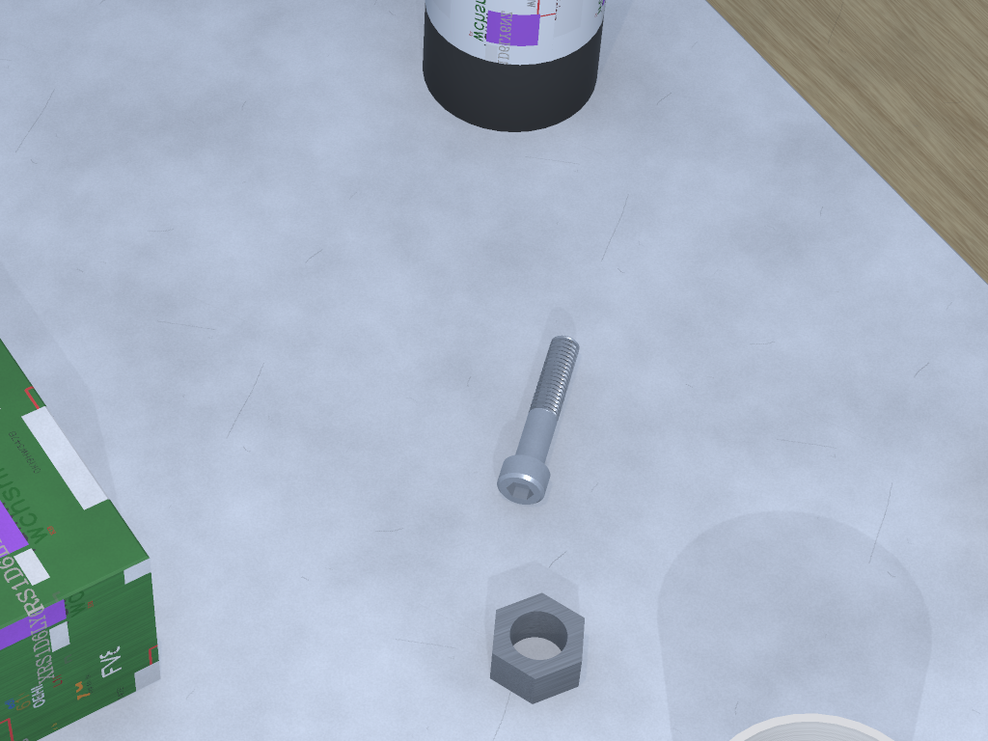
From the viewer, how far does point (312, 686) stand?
95.0cm

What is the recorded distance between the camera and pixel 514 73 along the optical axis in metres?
1.10

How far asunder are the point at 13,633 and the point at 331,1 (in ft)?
1.31

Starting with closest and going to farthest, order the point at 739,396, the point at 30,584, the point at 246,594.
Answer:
the point at 30,584, the point at 246,594, the point at 739,396

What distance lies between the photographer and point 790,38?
2.53 m

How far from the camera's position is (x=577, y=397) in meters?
1.04

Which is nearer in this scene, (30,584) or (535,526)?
(30,584)

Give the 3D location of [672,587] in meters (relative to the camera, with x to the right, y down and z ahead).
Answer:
(0.066, 0.080, 0.985)

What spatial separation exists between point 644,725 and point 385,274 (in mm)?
231

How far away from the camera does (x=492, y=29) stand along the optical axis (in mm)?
1084

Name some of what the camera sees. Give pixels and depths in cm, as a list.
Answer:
- nut (537, 624): 96.1 cm

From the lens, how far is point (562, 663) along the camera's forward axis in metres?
0.94

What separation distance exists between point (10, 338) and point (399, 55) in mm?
223

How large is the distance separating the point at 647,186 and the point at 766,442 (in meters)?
0.14

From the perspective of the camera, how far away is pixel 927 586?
991 millimetres

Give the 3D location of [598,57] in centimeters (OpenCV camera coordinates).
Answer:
(4.5, -13.4, 113.7)

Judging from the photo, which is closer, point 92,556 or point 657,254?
point 92,556

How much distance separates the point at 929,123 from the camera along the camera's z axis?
247.1cm
